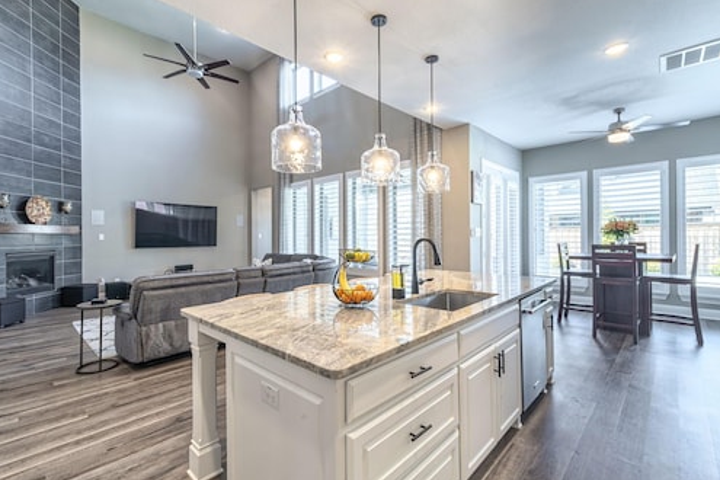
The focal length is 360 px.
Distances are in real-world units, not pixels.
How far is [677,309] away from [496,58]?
475 centimetres

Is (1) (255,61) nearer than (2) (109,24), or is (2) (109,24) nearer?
(2) (109,24)

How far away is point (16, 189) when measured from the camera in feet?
17.1

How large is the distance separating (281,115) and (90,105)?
351 cm

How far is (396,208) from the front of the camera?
584cm

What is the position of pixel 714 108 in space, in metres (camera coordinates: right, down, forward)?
(4.46, -1.66, 4.69)

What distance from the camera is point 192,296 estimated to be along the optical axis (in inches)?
136

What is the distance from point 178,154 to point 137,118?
978mm

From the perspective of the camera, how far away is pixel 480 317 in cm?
189

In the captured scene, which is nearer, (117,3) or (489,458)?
(489,458)

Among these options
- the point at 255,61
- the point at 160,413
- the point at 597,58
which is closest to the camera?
the point at 160,413

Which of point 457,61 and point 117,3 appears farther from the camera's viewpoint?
point 117,3

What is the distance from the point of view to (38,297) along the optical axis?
17.9 feet

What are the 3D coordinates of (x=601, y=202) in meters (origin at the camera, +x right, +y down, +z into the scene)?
(3.84, -0.59, 5.88)

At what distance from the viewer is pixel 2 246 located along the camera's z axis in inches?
197

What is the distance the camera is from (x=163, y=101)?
24.0ft

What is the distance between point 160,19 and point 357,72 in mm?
5490

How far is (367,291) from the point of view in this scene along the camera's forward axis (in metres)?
1.98

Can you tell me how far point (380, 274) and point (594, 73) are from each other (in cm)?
384

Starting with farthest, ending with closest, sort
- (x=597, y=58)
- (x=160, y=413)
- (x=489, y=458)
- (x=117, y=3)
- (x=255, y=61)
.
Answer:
(x=255, y=61) > (x=117, y=3) > (x=597, y=58) > (x=160, y=413) > (x=489, y=458)

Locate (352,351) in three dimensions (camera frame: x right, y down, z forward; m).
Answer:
(-0.03, 0.39, 1.26)

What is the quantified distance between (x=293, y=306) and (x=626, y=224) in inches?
184

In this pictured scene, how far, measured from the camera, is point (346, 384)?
3.77 feet
